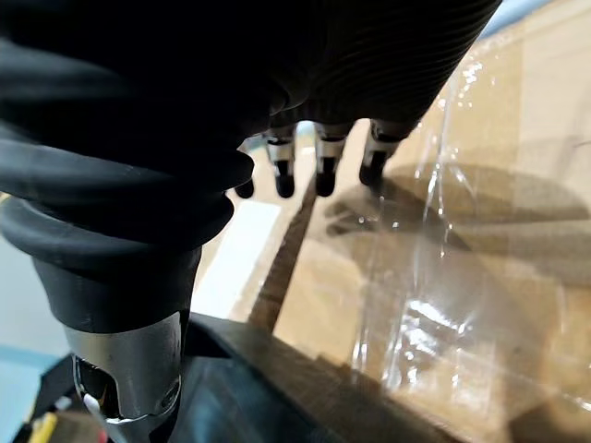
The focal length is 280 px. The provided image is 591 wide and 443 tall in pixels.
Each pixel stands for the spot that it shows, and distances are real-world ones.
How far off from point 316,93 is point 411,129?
0.188ft

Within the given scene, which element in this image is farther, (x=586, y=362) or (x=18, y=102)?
(x=586, y=362)

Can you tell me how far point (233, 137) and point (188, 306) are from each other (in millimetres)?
46

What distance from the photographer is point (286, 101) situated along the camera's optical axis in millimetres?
67

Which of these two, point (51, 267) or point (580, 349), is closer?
point (51, 267)

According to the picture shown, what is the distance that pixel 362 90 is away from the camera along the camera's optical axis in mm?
86

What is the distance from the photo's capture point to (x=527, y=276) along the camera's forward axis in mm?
100

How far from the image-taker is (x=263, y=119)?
6.6cm

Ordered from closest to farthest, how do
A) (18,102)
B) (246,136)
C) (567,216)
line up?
1. (18,102)
2. (246,136)
3. (567,216)

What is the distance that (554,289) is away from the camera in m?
0.093

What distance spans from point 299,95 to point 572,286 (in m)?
0.105

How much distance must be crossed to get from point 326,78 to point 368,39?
16 mm

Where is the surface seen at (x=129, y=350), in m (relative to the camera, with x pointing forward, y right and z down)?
(0.068, -0.038, 0.028)

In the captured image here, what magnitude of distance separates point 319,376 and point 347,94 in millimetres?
118

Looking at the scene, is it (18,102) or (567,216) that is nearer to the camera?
(18,102)

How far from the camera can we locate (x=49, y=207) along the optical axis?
0.171 feet

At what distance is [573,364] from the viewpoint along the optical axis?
83 millimetres

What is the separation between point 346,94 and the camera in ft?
0.286

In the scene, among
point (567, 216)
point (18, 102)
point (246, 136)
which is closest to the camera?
point (18, 102)

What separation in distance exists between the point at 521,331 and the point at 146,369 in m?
0.118

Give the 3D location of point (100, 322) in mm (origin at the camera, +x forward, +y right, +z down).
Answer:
(63, -42, 20)

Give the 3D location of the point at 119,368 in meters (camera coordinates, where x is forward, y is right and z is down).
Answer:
(0.069, -0.041, 0.033)

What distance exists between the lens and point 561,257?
9.4 cm
